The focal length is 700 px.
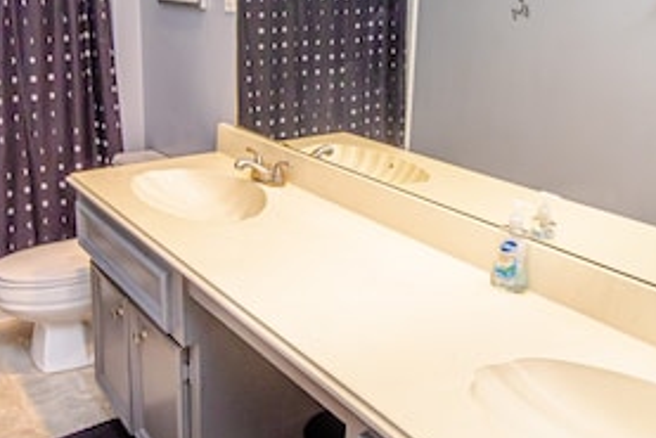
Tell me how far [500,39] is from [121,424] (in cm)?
166

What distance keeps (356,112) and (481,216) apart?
478mm

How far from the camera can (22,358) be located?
8.53ft

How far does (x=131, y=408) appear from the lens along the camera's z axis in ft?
6.64

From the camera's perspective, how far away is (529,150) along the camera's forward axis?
143cm

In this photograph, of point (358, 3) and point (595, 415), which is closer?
point (595, 415)

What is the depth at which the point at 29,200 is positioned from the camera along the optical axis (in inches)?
107

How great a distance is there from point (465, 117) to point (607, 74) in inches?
13.1

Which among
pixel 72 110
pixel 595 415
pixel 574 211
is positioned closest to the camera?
pixel 595 415

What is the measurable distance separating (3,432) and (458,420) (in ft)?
5.70

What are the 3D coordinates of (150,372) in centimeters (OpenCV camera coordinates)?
(-47, 39, 185)

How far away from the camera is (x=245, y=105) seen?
222 cm

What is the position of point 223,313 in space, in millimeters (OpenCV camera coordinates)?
(-209, 180, 1388)

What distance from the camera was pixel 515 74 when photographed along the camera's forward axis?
142cm

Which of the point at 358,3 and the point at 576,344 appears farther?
the point at 358,3

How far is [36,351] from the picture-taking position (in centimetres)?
255

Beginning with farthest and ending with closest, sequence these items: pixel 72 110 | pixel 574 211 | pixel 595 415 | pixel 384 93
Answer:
pixel 72 110
pixel 384 93
pixel 574 211
pixel 595 415

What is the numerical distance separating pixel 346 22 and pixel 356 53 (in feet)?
0.31

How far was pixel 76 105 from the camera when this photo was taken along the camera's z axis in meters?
2.68

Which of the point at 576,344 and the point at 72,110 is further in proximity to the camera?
the point at 72,110

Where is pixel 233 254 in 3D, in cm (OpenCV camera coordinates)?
(-21, 7, 155)

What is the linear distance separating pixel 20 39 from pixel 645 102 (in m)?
2.18

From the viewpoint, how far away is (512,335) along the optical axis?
125 cm
